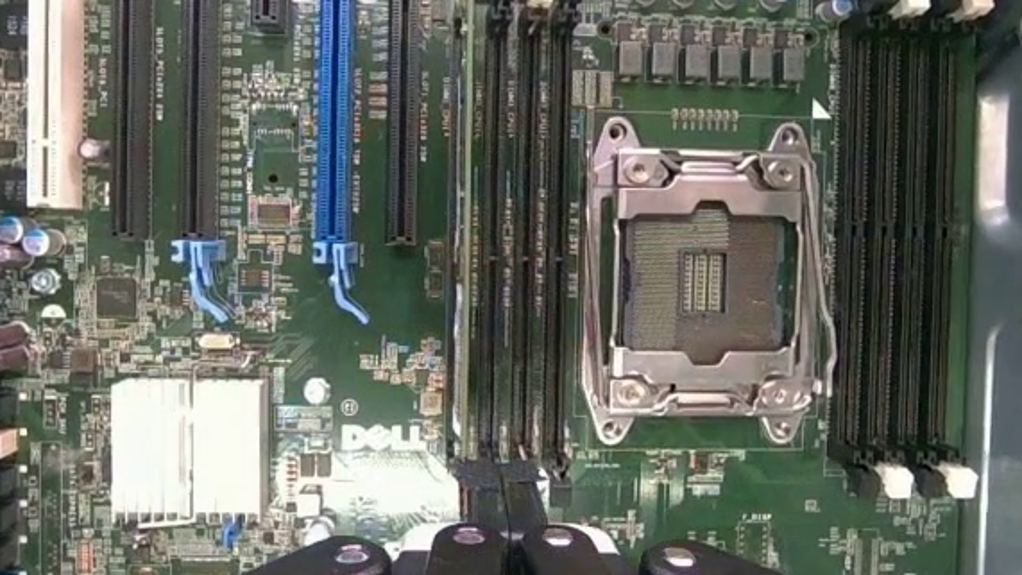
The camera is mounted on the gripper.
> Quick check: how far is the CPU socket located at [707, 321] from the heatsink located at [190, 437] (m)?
0.163
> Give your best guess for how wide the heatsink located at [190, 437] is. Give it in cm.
4.5
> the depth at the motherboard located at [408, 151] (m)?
0.215
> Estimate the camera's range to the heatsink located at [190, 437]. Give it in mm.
209
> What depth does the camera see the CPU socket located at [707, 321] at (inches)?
8.8
